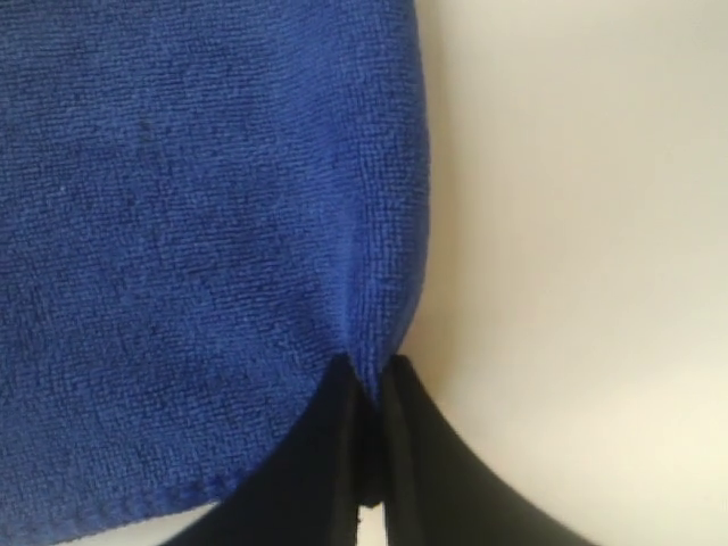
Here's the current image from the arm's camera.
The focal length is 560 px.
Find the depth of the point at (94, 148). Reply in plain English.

It's about 12.4 centimeters away.

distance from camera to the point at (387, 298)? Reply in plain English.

Somewhere near 11.2 centimeters.

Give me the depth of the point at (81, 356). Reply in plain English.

Approximately 11.9 centimeters.

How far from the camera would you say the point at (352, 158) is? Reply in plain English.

I'd say 11.7 centimeters.

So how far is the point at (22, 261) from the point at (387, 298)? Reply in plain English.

Straight line: 7.8 centimeters.

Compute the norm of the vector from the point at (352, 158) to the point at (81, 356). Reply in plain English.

My estimate is 7.1 centimeters.

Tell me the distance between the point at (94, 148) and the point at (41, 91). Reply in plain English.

They're about 1.6 centimeters apart.

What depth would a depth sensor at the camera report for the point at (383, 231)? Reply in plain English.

The camera is 11.3 centimeters from the point at (383, 231).

